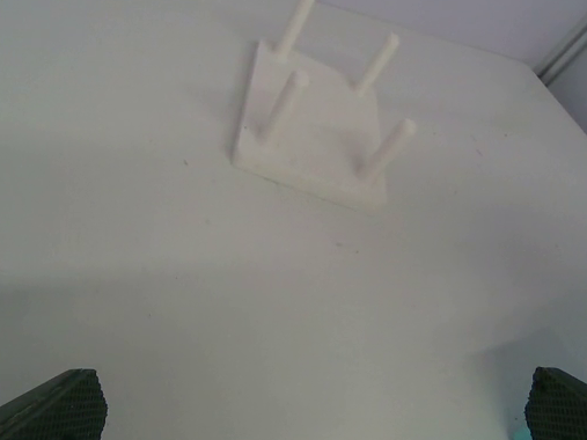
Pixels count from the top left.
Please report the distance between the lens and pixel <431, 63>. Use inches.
22.5 inches.

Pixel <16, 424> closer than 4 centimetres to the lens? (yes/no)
No.

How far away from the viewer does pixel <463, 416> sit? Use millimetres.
268 millimetres.

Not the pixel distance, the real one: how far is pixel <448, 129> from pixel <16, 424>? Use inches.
19.0 inches.

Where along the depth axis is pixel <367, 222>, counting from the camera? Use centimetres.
33.9 centimetres.

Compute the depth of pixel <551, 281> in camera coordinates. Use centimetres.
39.6 centimetres.

